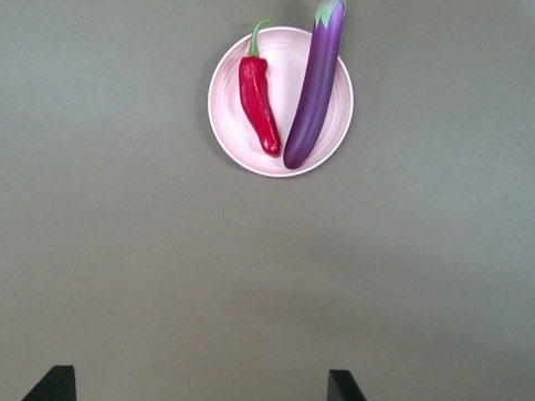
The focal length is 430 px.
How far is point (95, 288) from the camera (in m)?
0.646
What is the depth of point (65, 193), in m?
0.620
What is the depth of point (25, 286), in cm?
64.3
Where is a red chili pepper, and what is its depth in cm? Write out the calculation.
Location: (253, 66)
Endpoints: (252, 33), (262, 146)
Span in pixels = sqrt((262 - 252)^2 + (146 - 33)^2) = 113 px
Real span ≈ 14.7 cm
Distance from the camera = focal length * real span / span in pixels = 430 * 14.7 / 113 = 55.9 cm
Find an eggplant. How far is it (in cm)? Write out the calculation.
Location: (317, 86)
Endpoints: (306, 65), (334, 71)
Span in pixels = sqrt((334 - 306)^2 + (71 - 65)^2) = 29 px
Real span ≈ 3.6 cm
Distance from the camera = focal length * real span / span in pixels = 430 * 3.6 / 29 = 53.4 cm
